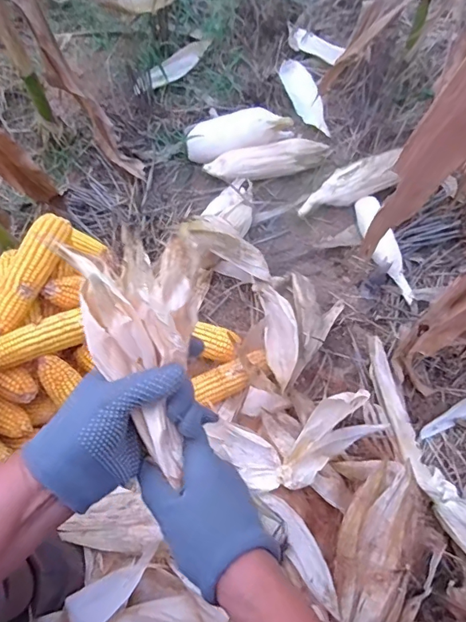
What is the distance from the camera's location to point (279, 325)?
828 millimetres

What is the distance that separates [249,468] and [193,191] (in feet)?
2.006

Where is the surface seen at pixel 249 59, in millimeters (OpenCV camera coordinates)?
(38, -603, 1127)

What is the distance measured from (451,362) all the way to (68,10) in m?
1.313

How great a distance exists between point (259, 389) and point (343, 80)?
0.759 meters

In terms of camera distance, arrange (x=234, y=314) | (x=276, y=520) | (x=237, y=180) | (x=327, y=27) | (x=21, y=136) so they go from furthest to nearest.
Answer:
(x=327, y=27) > (x=21, y=136) > (x=237, y=180) > (x=234, y=314) > (x=276, y=520)

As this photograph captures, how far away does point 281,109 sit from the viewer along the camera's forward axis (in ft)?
3.601

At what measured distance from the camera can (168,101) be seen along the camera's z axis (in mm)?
1114

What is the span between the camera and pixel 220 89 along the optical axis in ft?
3.643

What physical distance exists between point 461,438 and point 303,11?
42.57 inches

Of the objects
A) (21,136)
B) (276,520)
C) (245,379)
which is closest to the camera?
(276,520)

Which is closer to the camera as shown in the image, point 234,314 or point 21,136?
point 234,314

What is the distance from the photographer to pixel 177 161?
41.61 inches

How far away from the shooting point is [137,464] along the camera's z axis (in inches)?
13.29

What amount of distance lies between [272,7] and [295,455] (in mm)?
1062

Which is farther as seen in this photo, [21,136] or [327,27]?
[327,27]

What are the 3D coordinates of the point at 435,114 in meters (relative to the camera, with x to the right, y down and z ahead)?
(0.171, -0.165, 0.397)

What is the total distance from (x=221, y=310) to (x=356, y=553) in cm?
47.3

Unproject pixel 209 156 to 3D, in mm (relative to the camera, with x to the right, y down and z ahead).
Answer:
(-53, -336, 1008)

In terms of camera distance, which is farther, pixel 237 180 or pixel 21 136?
pixel 21 136

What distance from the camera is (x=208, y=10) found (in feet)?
4.069

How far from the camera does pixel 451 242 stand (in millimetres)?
943

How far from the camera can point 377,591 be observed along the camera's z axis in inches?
21.86
